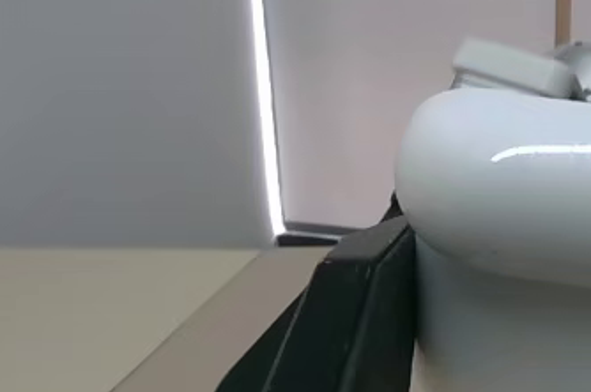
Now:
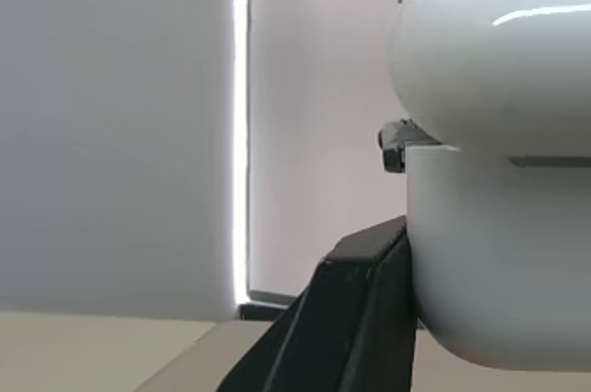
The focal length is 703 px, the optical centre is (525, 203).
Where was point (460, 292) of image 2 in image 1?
moved
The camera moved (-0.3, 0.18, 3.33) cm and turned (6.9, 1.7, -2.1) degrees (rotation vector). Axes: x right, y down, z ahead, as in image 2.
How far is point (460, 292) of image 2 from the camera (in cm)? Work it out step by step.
Match in image 1: it moved, so can't triangulate
Estimated depth ≈ 8.8 cm
